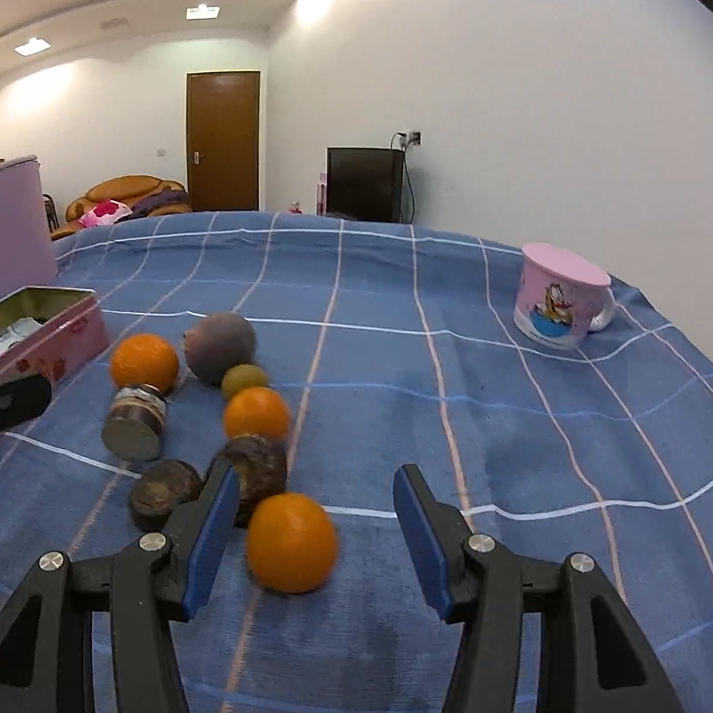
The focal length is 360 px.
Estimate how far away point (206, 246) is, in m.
0.432
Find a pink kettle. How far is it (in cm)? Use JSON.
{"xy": [27, 256], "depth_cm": 39.5}
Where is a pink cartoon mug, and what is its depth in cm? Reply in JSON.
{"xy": [565, 301], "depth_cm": 26.9}
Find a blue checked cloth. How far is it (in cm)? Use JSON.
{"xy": [350, 309], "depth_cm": 33.9}
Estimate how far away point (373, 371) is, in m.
0.248
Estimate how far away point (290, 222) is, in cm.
42.8
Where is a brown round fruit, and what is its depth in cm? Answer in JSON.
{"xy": [223, 341], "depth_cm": 21.4}
